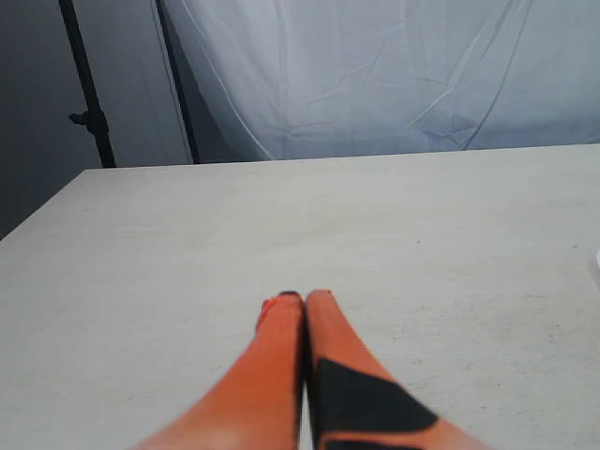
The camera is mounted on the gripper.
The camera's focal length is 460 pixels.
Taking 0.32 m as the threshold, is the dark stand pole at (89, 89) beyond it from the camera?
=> yes
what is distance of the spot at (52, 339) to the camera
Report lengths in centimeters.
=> ~41.1 cm
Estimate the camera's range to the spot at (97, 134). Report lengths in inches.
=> ~31.6 in
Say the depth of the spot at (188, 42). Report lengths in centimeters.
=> ~74.5 cm
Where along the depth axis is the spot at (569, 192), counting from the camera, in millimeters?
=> ~575 mm
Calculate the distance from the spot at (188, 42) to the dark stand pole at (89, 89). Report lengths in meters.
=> ~0.185 m
